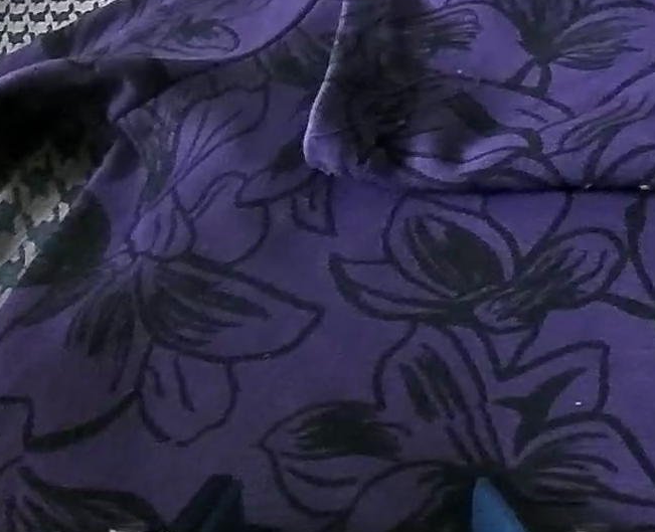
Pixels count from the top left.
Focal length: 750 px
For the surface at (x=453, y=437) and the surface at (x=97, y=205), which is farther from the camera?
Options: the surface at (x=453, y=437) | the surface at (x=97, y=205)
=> the surface at (x=97, y=205)
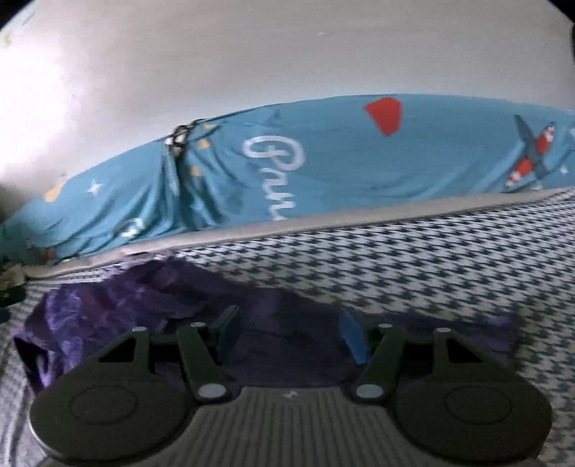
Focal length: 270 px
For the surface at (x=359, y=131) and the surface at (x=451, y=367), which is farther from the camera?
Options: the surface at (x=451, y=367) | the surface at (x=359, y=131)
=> the surface at (x=359, y=131)
